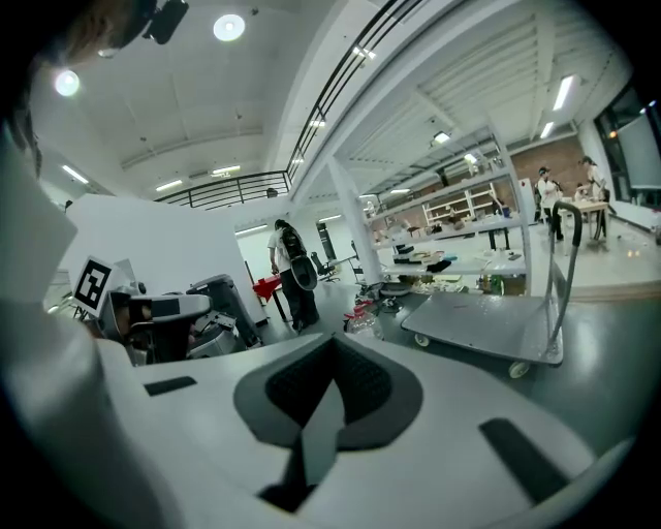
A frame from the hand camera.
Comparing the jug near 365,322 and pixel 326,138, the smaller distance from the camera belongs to the jug near 365,322.
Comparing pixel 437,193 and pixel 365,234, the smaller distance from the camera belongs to pixel 437,193.
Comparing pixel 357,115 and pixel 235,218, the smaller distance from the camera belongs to pixel 357,115.
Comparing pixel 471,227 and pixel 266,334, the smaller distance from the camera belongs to pixel 471,227.
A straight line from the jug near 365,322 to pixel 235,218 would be 4.5m long.
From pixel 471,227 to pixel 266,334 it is 2.9m.
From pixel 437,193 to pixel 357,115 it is 1.4m.
